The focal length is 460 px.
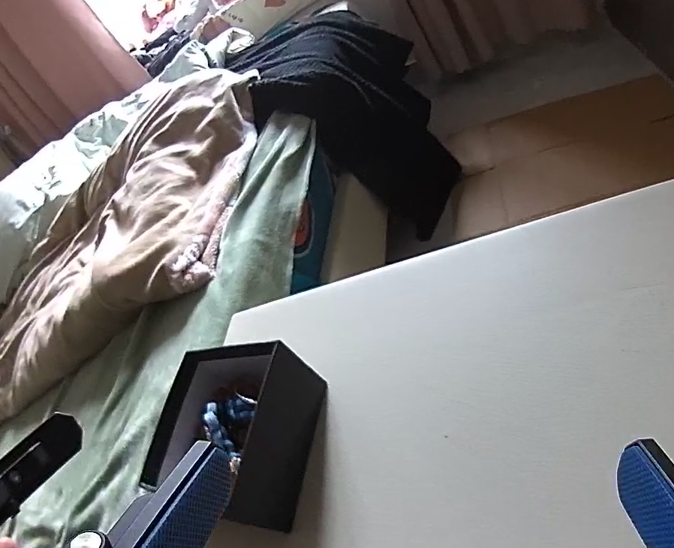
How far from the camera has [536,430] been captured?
22.2 centimetres

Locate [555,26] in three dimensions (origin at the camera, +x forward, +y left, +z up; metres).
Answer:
(1.288, -0.695, 0.868)

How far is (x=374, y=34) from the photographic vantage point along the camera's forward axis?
110.3 cm

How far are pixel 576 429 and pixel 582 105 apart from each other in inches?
45.44

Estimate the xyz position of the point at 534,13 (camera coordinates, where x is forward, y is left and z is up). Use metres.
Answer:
(1.280, -0.615, 0.899)

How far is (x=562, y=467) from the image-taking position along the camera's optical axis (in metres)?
0.200

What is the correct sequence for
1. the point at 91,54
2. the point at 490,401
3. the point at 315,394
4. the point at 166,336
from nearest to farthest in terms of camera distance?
the point at 490,401, the point at 315,394, the point at 166,336, the point at 91,54

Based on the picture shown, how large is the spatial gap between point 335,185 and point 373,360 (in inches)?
23.19

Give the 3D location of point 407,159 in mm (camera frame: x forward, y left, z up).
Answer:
(998, -149, 255)

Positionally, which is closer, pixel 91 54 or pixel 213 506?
pixel 213 506

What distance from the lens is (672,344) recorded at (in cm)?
20.1

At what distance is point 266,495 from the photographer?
25.6 centimetres

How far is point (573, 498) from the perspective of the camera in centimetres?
18.6

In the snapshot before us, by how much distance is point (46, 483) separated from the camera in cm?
48.8

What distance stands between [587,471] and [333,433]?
0.167 metres

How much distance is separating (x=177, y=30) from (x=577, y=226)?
2.315m

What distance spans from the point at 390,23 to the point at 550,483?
1.559m

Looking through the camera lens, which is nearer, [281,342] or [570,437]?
[570,437]

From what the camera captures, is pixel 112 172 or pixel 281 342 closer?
pixel 281 342

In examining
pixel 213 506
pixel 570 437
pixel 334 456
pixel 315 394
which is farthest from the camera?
pixel 315 394

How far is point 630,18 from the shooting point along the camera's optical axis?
103.8cm

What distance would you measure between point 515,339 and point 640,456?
19.0 cm

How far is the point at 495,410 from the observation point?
0.245 m
